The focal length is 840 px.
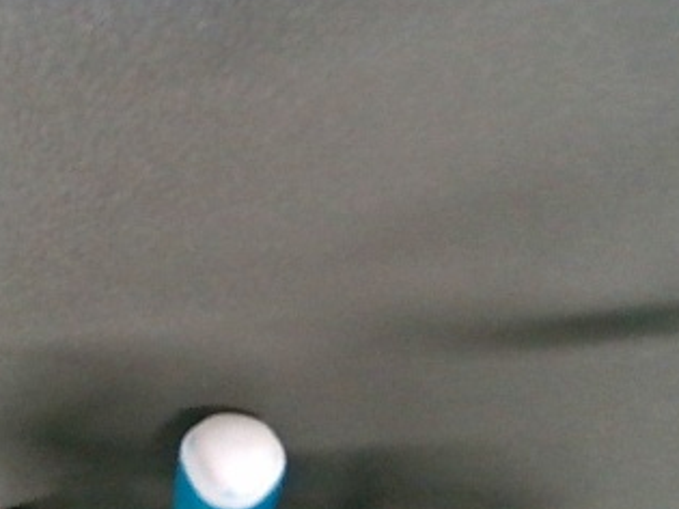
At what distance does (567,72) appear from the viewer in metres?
0.087

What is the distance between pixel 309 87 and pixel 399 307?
33 mm

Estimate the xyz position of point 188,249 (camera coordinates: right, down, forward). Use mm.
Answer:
(-18, -1, 100)

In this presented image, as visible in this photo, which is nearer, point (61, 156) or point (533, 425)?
point (61, 156)

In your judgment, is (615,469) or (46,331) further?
(615,469)

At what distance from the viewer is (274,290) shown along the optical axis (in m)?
0.105

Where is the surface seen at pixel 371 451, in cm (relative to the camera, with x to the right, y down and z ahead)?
(0.5, 3.0, 12.7)

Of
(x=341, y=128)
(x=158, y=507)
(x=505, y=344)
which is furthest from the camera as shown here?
(x=158, y=507)

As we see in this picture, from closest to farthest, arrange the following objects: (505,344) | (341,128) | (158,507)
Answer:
1. (341,128)
2. (505,344)
3. (158,507)

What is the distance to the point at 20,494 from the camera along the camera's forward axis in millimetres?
135

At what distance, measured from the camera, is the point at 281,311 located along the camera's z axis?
0.353ft

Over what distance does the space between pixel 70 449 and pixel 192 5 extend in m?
0.077

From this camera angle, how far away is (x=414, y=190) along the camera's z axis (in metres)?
0.095

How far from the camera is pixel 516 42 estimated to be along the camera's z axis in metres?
0.084

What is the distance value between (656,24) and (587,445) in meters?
0.065

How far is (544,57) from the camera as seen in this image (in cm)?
8.5

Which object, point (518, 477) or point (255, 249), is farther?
point (518, 477)

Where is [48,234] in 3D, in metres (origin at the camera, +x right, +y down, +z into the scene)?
(-0.036, -0.003, 0.098)

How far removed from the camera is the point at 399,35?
8.3cm

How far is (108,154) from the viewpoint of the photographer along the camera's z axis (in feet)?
0.299

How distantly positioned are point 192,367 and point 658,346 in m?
0.061

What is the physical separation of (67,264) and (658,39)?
0.229ft
